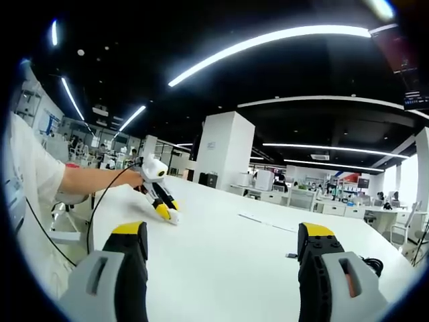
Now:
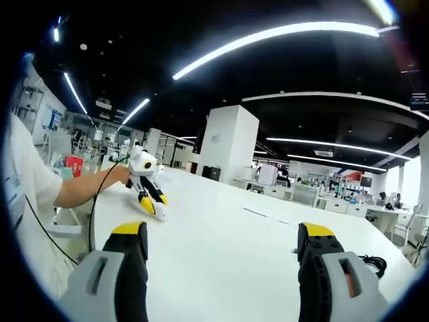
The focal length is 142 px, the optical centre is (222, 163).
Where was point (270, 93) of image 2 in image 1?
[265, 99]
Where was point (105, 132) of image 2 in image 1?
[102, 139]
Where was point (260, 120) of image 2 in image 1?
[256, 126]
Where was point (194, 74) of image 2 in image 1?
[191, 80]
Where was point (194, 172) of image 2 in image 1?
[191, 179]
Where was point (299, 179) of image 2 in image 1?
[295, 183]
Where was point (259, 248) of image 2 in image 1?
[257, 253]
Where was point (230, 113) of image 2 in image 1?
[225, 119]
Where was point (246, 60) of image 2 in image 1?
[241, 66]
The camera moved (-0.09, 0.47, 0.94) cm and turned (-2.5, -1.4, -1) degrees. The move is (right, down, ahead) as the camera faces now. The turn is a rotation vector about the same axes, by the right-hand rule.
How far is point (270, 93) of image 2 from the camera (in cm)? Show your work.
Same point in image 1: (265, 99)
Lens distortion: too large to triangulate
Depth ≈ 279.7 cm
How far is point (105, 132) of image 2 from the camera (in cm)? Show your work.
Same point in image 1: (102, 139)
Lens distortion: too large to triangulate
Depth ≈ 491.8 cm
